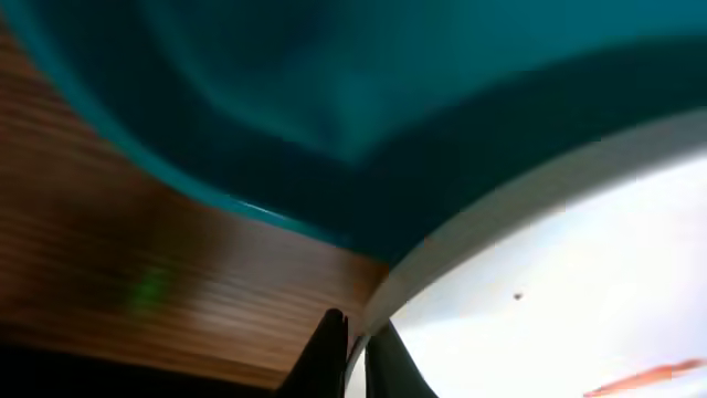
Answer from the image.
[INFO] camera depth of the tray at (330, 100): 8.4 centimetres
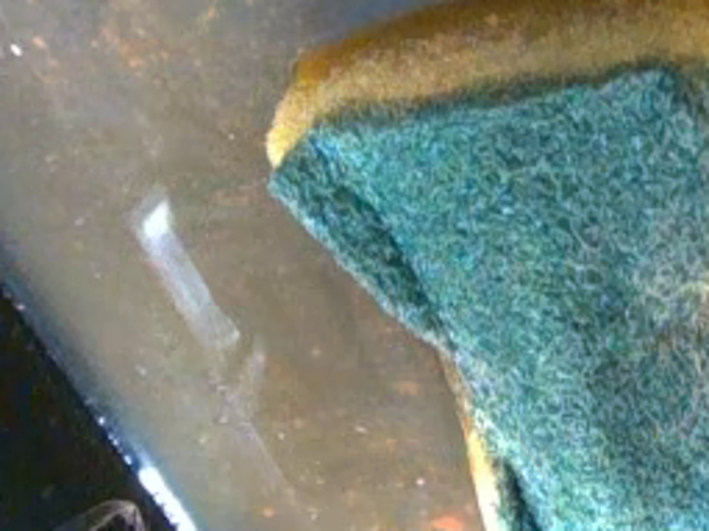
[INFO] camera depth of the surface at (418, 282): 10.3 centimetres
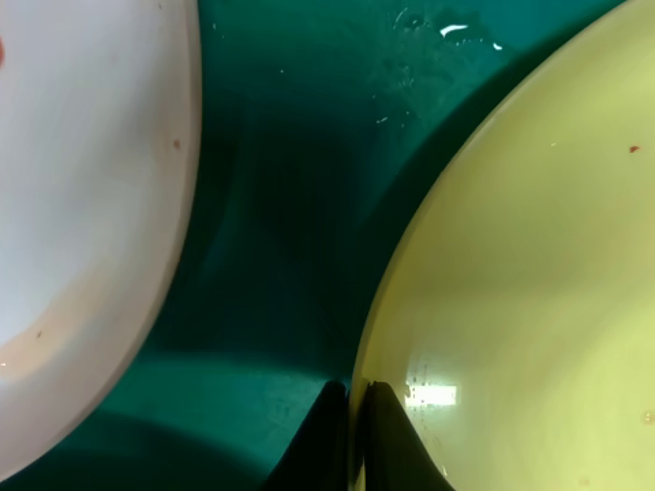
[INFO] camera depth of the yellow-green plate at (601, 246): 9.2 centimetres
